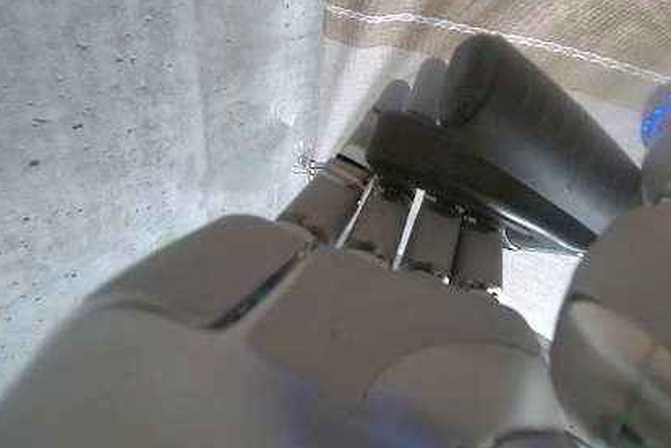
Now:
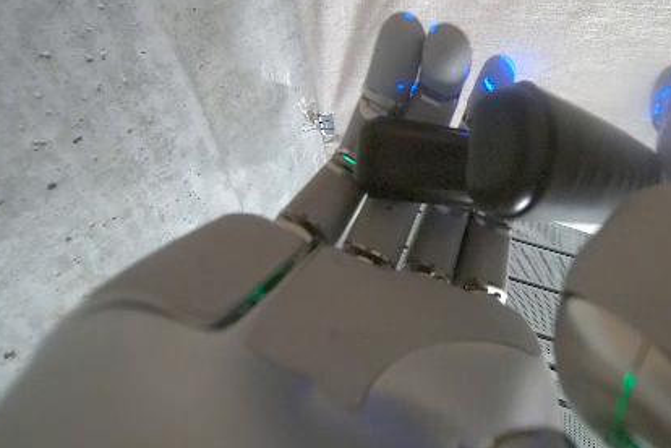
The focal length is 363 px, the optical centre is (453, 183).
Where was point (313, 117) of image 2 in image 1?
[306, 161]
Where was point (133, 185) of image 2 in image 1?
[112, 183]
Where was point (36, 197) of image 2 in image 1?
[13, 170]
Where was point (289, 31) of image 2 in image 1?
[306, 80]
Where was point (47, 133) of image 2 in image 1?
[52, 113]
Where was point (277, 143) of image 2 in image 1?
[264, 177]
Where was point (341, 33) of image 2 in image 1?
[354, 94]
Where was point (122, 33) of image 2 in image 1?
[157, 44]
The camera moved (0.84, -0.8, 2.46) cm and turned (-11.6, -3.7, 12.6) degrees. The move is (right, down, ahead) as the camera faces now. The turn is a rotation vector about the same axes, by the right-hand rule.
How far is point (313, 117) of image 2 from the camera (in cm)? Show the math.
Match in image 1: (306, 161)
Lens distortion: small
Corrected for the turn = (306, 161) rotated by (11.6, 3.7, -12.6) degrees = (320, 118)
Parallax in x = 320 - 313 = 7 px, too small to triangulate
Depth by eye ~ 81.6 cm
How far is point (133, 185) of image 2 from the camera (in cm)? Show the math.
Match in image 1: (112, 183)
Lens distortion: small
Corrected for the turn = (112, 183) rotated by (11.6, 3.7, -12.6) degrees = (153, 180)
Parallax in x = 153 - 133 = 20 px
Pixels from centre = 153 - 453 = -300 px
Depth = (focal length * move right - pixels from centre * move ahead) / parallax = (363 * 0.84 - (-300) * 2.46) / 20 = (304.92 - (-738)) / 20 = 1042.92 / 20 = 52.1 cm
